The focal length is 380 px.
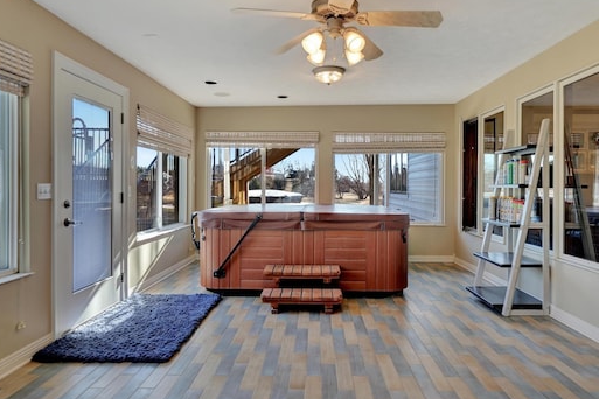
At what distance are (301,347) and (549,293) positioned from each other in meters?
2.34

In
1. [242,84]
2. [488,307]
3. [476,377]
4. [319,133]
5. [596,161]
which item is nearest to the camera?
[476,377]

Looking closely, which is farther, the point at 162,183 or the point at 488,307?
the point at 162,183

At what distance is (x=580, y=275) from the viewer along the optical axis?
301 cm

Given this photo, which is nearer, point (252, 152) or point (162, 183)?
point (162, 183)

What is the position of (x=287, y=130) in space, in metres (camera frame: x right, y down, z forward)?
(-0.17, -1.10, 6.05)

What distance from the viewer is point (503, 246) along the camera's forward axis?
13.9 ft

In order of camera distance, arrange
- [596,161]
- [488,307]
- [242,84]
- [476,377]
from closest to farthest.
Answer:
[476,377] < [596,161] < [488,307] < [242,84]

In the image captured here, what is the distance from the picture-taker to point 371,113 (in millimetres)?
5928

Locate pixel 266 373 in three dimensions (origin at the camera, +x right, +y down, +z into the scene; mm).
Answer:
(-199, 1088, 2420)

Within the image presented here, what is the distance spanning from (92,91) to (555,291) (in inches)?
175

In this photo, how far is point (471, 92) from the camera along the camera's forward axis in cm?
508

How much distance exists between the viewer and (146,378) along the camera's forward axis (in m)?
2.41

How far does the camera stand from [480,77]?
4366mm

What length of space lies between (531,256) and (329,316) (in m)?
2.07

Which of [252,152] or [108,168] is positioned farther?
[252,152]

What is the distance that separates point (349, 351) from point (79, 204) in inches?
97.0

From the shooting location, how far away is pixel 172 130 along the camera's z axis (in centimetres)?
517

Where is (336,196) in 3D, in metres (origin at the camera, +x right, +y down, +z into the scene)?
(0.61, -0.05, 6.14)

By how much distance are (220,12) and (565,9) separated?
2.51m

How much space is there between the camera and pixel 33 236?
273 cm

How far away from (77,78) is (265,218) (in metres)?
2.07

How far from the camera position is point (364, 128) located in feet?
19.5
